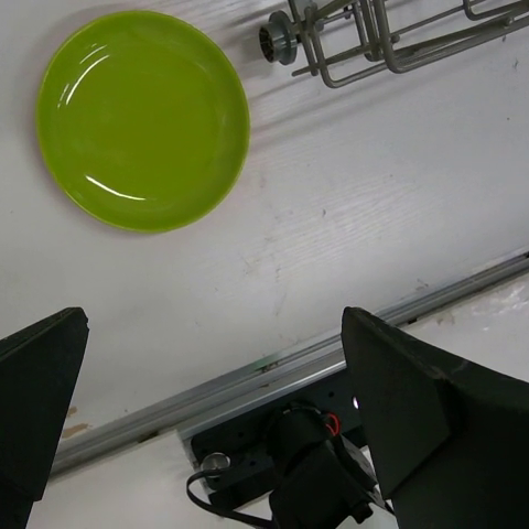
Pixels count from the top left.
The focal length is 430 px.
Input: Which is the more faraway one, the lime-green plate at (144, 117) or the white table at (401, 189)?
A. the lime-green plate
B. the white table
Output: B
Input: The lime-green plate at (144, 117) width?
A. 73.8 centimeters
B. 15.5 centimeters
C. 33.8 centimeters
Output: B
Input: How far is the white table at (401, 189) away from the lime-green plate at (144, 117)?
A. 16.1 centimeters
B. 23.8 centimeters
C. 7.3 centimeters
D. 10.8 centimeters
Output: B
